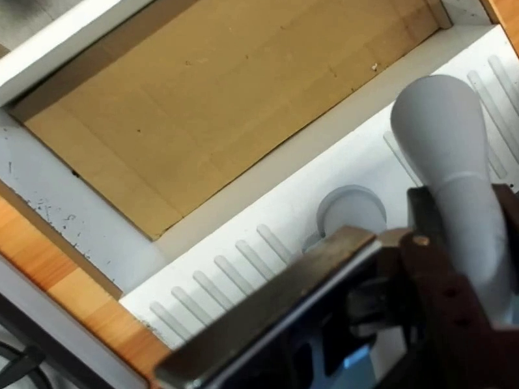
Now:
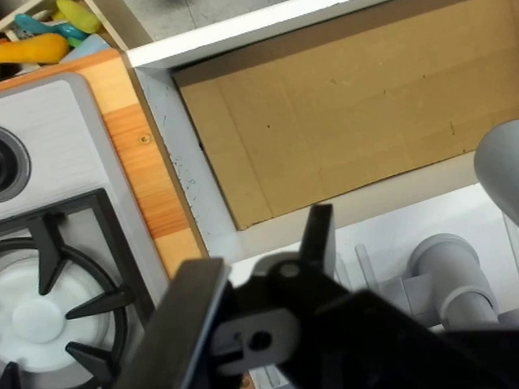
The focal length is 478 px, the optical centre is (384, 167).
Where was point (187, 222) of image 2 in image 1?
[74, 263]
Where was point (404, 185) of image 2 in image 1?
[296, 147]
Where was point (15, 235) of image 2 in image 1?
out of view
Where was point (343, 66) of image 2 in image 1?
[192, 44]
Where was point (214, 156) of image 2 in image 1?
[95, 179]
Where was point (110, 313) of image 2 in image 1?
[25, 378]
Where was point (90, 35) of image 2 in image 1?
out of view
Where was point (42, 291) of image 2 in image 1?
out of view
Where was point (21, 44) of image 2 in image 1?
out of view
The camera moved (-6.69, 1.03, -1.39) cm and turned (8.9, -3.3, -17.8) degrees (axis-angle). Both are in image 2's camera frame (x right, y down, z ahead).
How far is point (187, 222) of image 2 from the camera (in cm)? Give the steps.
Same point in image 1: (74, 263)
Lens distortion: small
Corrected for the turn = (74, 263) rotated by (-8.9, 3.3, 17.8) degrees = (78, 241)
Disparity in x = 78 - 187 = -109 px
Pixels from centre = 78 - 384 = -306 px
Depth = (focal length * move right - pixels from centre * move ahead) / disparity = (478 * (-6.69) - (-306) * (-1.39)) / (-109) = (-3197.82 - 425.34) / (-109) = -3623.16 / (-109) = 33.2 cm
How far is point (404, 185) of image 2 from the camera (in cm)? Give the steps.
Same point in image 1: (296, 147)
Lens distortion: small
Corrected for the turn = (296, 147) rotated by (-8.9, 3.3, 17.8) degrees = (323, 199)
Disparity in x = 323 - 404 = -81 px
Pixels from centre = 323 - 384 = -61 px
Depth = (focal length * move right - pixels from centre * move ahead) / disparity = (478 * (-6.69) - (-61) * (-1.39)) / (-81) = (-3197.82 - 84.79) / (-81) = -3282.61 / (-81) = 40.5 cm
